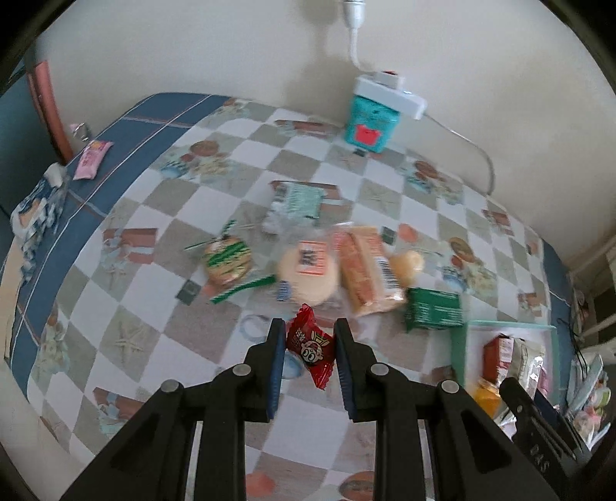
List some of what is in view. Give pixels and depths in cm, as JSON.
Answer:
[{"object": "orange bread packet", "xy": [366, 270], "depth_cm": 22.8}, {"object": "pale green packet", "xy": [295, 202], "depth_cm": 25.6}, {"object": "teal box", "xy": [370, 123], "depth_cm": 32.5}, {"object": "round bun", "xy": [308, 274], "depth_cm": 20.2}, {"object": "small yellow bun", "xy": [408, 264], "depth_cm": 23.7}, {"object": "green-striped cake", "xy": [227, 260], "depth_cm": 22.0}]

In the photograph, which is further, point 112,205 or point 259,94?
point 259,94

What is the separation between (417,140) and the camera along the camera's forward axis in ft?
1.25

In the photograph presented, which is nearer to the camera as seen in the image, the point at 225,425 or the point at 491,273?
the point at 225,425

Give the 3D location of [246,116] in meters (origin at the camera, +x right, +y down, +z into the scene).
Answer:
(-0.115, -0.282, 0.376)

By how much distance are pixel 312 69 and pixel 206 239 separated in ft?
1.19

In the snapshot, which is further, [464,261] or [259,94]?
[259,94]

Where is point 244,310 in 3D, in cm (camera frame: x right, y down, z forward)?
(-6.1, 4.4, 22.1)

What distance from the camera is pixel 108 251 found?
219 millimetres

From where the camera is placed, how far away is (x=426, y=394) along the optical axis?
0.07 m

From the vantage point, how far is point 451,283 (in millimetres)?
274

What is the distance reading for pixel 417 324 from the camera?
220 millimetres

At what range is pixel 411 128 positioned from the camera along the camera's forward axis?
36.6 centimetres

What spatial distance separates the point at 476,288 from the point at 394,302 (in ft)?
0.54

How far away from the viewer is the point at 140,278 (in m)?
0.21

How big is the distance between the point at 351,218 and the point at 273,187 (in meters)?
0.11

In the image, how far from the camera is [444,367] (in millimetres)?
221

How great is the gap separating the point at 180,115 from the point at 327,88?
0.30 metres
